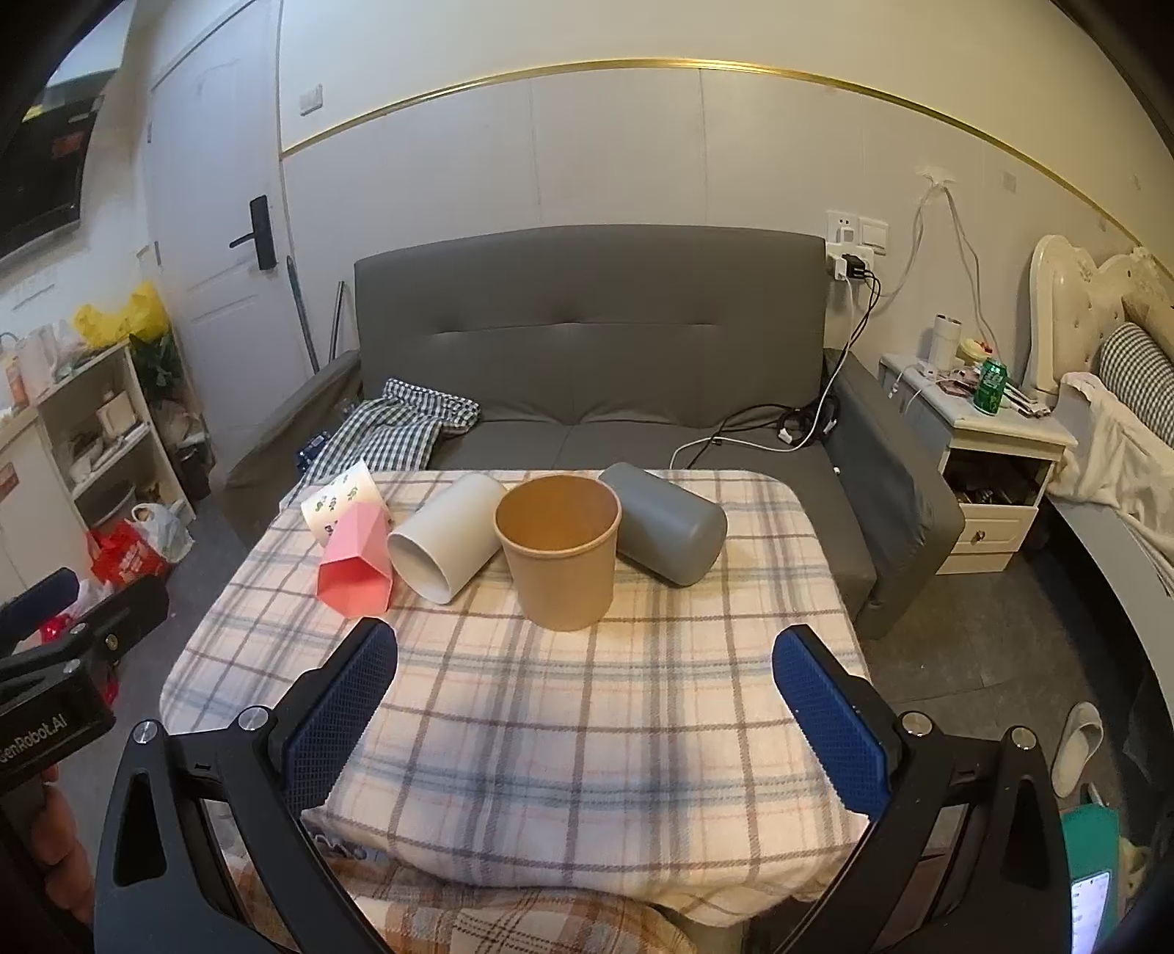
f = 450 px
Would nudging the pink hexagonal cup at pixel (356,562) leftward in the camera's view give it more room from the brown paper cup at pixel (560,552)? yes
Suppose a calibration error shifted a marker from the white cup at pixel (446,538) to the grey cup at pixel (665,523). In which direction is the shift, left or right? right
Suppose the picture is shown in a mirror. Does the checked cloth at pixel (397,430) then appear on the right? yes
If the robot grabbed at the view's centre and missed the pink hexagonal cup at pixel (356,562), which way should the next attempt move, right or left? left
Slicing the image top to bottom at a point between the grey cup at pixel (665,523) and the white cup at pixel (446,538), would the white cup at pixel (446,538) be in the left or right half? left
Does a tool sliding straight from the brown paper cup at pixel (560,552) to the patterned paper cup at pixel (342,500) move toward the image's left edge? yes
